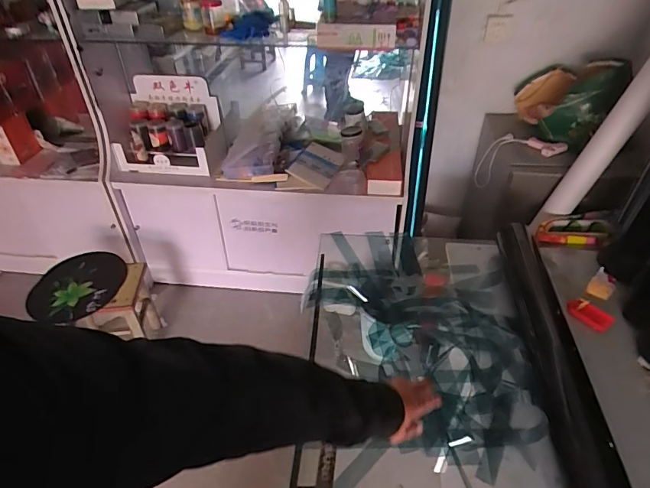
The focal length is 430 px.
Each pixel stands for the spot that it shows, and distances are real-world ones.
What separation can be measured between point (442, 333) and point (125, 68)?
5.134 ft

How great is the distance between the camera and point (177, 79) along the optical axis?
5.659ft

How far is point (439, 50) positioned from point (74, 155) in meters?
1.550

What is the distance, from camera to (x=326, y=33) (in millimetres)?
1247

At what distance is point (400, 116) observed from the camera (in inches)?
75.65

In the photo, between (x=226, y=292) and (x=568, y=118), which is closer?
(x=568, y=118)

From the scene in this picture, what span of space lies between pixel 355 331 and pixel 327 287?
0.535 feet

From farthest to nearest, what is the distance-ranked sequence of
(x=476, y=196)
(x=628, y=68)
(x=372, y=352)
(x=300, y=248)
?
(x=300, y=248) > (x=476, y=196) > (x=628, y=68) > (x=372, y=352)

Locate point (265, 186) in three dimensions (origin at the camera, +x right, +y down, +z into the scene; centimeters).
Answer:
(-23.4, -22.8, 169.3)

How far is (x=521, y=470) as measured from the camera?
0.753 m

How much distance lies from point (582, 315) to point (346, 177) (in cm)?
93.1

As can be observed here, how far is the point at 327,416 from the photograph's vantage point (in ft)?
1.728

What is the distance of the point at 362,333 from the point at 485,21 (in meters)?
1.030

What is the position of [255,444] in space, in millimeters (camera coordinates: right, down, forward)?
(-78, 224, 479)

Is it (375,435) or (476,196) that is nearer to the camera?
(375,435)

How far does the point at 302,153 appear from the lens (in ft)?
5.794

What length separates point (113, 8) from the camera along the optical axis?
1.399 meters

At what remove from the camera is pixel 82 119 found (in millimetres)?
2062

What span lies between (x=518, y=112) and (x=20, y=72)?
6.588 ft

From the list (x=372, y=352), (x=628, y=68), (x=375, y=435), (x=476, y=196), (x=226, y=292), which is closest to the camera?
(x=375, y=435)

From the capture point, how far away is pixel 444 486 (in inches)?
52.59

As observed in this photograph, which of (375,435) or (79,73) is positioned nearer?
(375,435)

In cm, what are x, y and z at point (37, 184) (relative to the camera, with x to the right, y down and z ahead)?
(-116.6, -24.0, 173.4)
